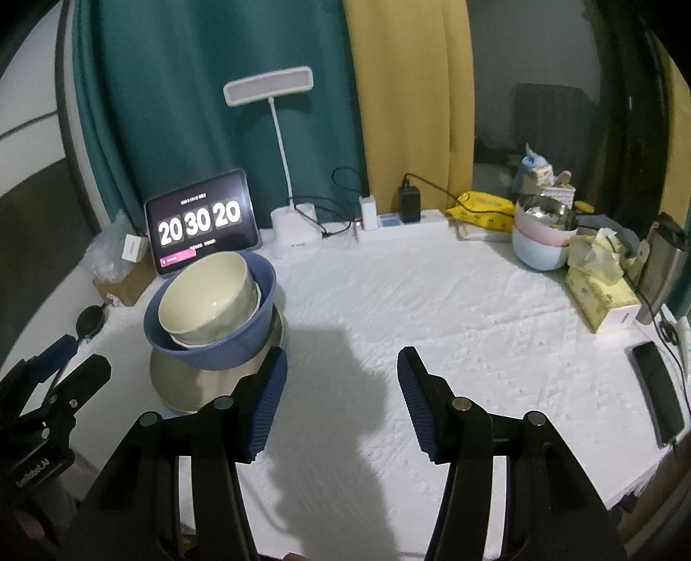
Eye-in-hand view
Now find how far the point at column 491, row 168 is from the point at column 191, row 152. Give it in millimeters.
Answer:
839
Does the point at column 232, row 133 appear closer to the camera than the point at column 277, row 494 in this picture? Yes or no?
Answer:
no
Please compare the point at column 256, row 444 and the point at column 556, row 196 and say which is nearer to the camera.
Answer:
point at column 256, row 444
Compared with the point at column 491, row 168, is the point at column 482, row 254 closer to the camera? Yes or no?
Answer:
yes
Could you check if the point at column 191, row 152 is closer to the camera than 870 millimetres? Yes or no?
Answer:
yes
